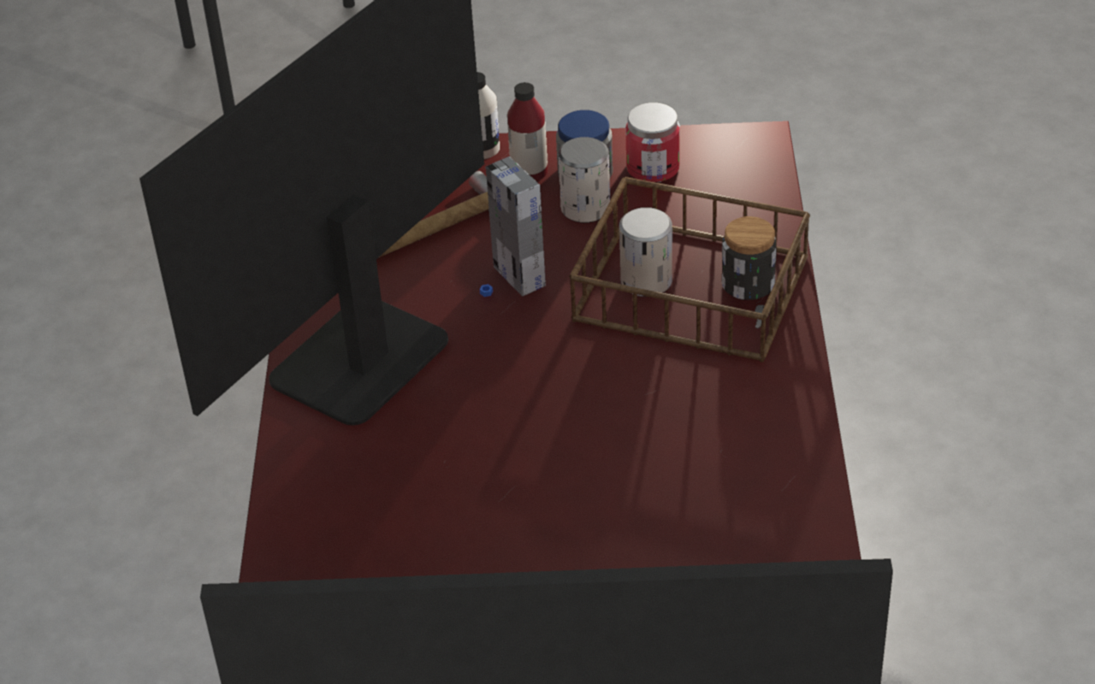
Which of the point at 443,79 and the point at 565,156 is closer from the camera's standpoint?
the point at 443,79

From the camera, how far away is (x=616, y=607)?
2359 mm

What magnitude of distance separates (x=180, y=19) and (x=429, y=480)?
218.9cm

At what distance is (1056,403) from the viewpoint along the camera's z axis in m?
3.625

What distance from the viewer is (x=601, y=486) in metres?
2.626

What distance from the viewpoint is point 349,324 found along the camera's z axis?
2732 mm

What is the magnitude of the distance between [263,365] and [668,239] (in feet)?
3.914

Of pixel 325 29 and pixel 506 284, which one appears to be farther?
pixel 325 29

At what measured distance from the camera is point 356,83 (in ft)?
8.408

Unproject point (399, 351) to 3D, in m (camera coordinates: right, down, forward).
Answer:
(-0.207, 0.014, 2.819)

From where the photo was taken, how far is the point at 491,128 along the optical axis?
10.241ft

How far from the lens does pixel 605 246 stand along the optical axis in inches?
115.64

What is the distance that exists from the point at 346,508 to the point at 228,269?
14.04 inches

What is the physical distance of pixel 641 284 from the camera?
287.6 cm

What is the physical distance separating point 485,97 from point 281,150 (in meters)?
0.662

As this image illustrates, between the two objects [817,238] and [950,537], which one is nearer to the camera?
[950,537]

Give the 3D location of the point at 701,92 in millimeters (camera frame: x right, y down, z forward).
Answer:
(333, -538, 4367)
